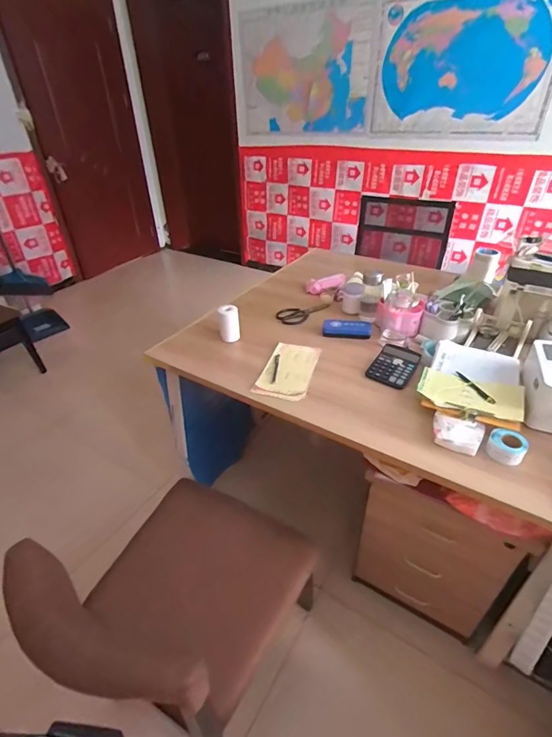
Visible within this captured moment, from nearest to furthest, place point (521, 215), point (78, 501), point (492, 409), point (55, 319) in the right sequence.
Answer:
1. point (492, 409)
2. point (78, 501)
3. point (521, 215)
4. point (55, 319)

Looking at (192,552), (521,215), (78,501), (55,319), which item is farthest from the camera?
(55,319)

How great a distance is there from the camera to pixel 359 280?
131.4 centimetres

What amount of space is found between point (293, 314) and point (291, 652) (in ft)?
3.503

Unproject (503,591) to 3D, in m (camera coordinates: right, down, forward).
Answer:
(0.565, 0.553, 0.941)

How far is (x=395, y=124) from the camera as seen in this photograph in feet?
7.570

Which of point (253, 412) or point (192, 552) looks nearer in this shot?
point (192, 552)

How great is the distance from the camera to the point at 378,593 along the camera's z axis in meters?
1.257

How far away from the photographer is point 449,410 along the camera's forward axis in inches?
34.93

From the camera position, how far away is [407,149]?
2.320 m

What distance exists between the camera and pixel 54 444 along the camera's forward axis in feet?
5.618

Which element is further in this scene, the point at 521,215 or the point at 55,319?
the point at 55,319

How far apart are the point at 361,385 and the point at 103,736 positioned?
2.744 feet

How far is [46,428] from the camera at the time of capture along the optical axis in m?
1.736

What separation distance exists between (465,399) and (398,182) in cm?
202.2

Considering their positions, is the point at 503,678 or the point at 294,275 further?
the point at 294,275

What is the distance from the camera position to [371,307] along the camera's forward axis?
127.7 centimetres

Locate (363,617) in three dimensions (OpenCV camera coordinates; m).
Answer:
(0.280, 0.792, 1.208)

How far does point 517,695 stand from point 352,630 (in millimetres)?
439

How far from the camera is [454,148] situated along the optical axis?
221.0cm

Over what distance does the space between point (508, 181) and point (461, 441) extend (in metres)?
1.999

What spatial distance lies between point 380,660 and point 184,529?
2.320ft

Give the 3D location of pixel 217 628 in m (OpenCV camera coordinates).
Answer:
(-0.130, 0.578, 0.843)
